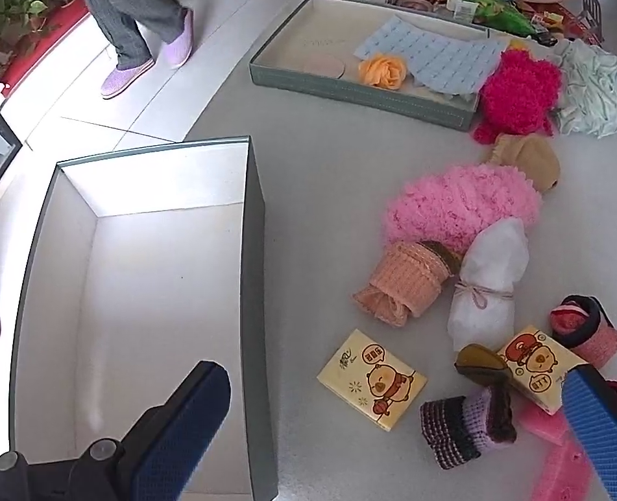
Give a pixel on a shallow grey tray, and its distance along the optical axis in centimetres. (364, 93), 44.0 cm
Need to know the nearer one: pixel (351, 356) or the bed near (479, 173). bed not found
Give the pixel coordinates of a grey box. (157, 301)
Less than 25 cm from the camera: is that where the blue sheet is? no
